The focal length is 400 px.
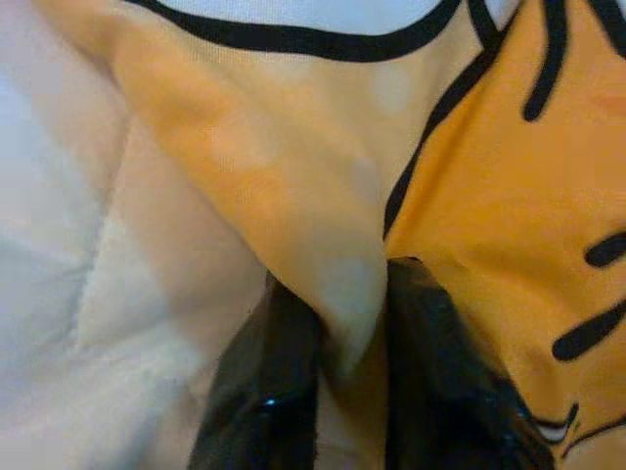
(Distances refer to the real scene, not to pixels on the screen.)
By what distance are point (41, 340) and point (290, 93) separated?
7.2 centimetres

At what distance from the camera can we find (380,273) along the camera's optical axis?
78 millimetres

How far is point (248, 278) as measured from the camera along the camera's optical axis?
8.6cm

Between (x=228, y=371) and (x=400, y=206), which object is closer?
(x=228, y=371)

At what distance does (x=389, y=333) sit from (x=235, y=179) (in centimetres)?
4.1

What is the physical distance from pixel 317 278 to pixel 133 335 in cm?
4.6

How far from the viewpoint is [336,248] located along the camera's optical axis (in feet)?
0.229

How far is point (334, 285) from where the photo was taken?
68mm

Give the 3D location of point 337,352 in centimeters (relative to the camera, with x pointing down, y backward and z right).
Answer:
(2.2, -7.5, 0.4)

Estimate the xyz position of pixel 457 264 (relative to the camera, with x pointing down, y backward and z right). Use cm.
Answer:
(0.7, -9.6, 3.4)

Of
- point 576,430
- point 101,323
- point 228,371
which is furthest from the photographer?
point 576,430

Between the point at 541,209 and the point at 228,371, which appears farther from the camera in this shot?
the point at 541,209

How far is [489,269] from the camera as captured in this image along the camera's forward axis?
94 millimetres

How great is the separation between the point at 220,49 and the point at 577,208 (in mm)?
86

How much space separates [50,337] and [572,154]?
0.124 meters

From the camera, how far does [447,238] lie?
9.7cm

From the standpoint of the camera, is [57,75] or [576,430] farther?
[576,430]

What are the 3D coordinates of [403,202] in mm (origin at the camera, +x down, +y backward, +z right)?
(-8, -97, 21)

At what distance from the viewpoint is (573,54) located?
0.308 feet

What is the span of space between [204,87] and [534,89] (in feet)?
0.252

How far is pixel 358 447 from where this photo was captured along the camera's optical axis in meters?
0.085

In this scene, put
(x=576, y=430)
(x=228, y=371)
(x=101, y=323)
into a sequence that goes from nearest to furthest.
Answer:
(x=228, y=371)
(x=101, y=323)
(x=576, y=430)

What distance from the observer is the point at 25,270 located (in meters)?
0.078
